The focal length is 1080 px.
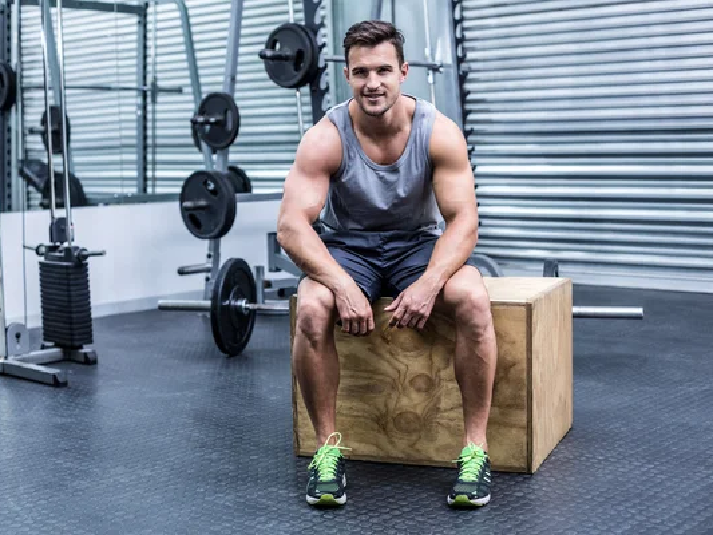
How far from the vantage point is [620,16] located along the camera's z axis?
17.6 ft

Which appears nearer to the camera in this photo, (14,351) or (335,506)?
(335,506)

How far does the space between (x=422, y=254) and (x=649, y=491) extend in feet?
2.47

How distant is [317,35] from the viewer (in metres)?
4.69

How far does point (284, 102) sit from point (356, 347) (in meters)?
3.66

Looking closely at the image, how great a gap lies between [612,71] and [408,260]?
3.19 m

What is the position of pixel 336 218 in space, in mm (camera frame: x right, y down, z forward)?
(-50, -121, 2671)

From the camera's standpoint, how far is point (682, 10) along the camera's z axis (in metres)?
5.13

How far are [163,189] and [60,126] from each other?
38.4 inches

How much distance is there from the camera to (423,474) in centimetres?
254

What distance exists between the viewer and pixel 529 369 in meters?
2.49

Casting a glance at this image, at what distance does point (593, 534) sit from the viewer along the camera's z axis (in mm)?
2105

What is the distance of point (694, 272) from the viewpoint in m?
5.26

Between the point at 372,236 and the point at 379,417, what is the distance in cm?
44

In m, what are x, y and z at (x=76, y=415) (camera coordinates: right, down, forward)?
(-0.84, 0.44, 3.22)

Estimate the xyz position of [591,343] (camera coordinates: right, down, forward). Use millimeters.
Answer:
(888, 285, 4077)

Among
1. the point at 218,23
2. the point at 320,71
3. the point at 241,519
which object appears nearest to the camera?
the point at 241,519

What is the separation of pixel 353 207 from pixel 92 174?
278 centimetres

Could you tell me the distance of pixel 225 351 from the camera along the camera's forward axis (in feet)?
13.0

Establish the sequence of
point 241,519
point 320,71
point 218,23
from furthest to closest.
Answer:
point 218,23
point 320,71
point 241,519

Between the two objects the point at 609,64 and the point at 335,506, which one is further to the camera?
the point at 609,64

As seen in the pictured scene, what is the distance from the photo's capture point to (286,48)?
15.4ft

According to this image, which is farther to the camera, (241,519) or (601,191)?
(601,191)
